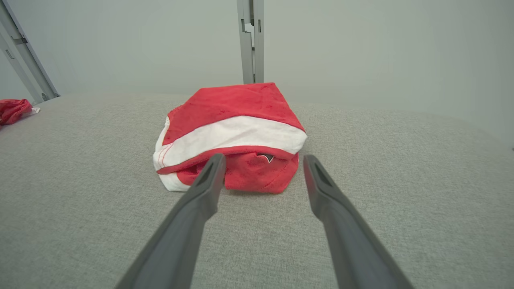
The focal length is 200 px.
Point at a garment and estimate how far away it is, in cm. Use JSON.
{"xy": [233, 132], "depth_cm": 20.4}
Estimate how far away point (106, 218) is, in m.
0.20
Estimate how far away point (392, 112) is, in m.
0.39
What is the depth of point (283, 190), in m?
0.22
